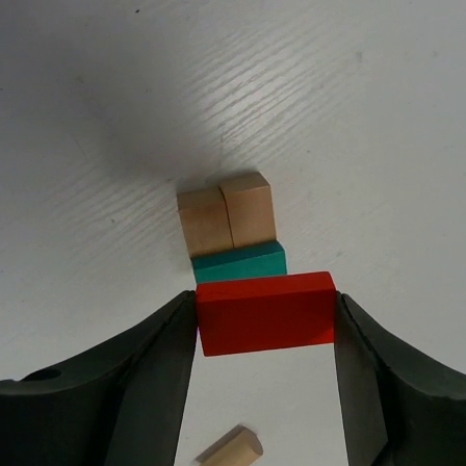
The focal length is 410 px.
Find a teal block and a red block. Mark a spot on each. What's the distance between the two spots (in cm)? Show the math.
Teal block: pixel (260, 260), depth ≈ 22.1 cm
Red block: pixel (284, 311), depth ≈ 14.6 cm
Difference in the image plane ≈ 2.1 cm
Depth difference = 22.1 − 14.6 = 7.5 cm
Straight-line distance = √(difference in the image plane² + depth difference²) = √(2.1² + 7.5²) = 7.8 cm
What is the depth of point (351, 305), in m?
0.13
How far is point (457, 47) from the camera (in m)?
0.24
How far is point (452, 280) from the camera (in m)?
0.32
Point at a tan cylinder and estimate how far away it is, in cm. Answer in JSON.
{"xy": [242, 449], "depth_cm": 31.0}
